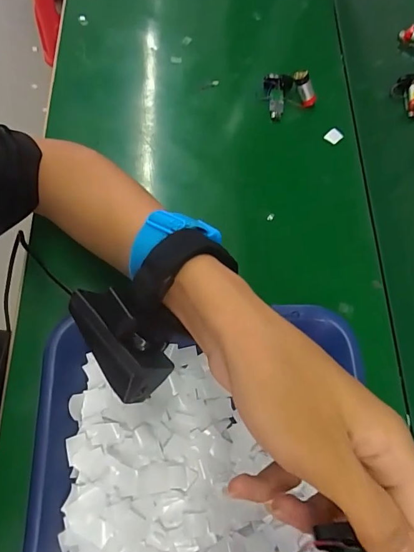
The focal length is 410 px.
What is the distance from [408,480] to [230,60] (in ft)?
1.555

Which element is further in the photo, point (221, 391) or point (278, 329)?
point (221, 391)

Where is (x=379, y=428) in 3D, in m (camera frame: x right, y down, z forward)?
(0.072, 0.063, 0.169)

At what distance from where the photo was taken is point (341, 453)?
0.161 metres

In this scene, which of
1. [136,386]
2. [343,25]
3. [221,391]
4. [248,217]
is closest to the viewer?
[136,386]

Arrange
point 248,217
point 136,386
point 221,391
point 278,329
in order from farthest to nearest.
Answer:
point 248,217 > point 221,391 > point 136,386 > point 278,329

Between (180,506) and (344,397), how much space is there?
191 mm

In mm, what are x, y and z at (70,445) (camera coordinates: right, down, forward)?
(-102, 125, 300)

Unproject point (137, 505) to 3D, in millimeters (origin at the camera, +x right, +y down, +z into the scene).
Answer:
(-51, 168, 296)

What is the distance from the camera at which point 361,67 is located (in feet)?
1.702

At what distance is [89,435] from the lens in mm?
307

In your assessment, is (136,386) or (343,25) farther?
(343,25)

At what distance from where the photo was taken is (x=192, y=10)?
523mm

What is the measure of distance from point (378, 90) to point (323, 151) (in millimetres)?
135

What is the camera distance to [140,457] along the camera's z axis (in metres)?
0.308

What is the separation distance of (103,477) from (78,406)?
5.6 cm

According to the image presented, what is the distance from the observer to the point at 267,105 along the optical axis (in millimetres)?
462

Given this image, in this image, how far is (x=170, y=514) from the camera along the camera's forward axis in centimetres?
29.8

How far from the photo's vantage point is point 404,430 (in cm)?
17.2

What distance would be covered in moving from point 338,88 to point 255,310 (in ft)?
1.363

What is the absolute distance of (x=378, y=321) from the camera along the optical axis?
385 mm

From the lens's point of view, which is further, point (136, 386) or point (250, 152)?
point (250, 152)

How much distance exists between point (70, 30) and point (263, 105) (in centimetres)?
25.2
